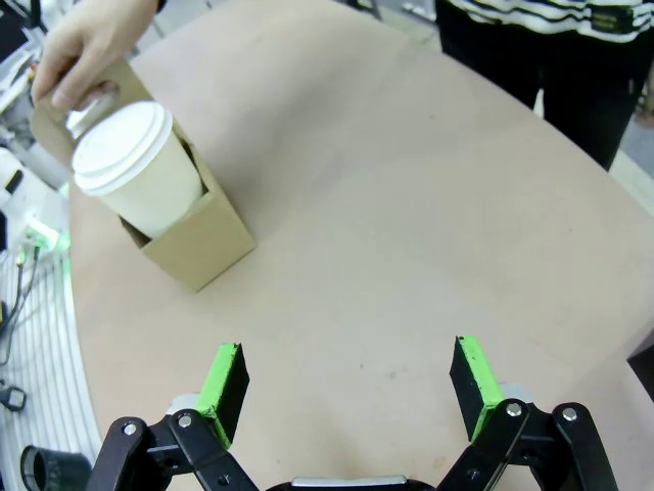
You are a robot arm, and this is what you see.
(1) i need the depth for the carrier at <194, 239>
In cm, please. Format: JSON
Solution: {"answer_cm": 31.4}
(2) Depth reading at the cup at <138, 168>? In cm, please. Format: JSON
Solution: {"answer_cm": 22.8}
(3) Give me the range from the camera to pixel <147, 389>. In cm, please. Format: JSON
Solution: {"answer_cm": 32.5}
(4) how far the carrier at <194, 239> from pixel <338, 149>
In cm, please. Format: JSON
Solution: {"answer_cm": 19.1}
(5) Pixel <312, 401> closer than 40 cm to the lens? Format: JSON
Solution: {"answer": true}
(6) Figure out whether pixel <338, 149> or pixel <249, 30> is nearer the camera. Format: JSON
Solution: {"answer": "pixel <338, 149>"}
(7) Does the camera see pixel <579, 383> from a shorter distance than pixel <91, 364>? Format: JSON
Solution: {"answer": true}
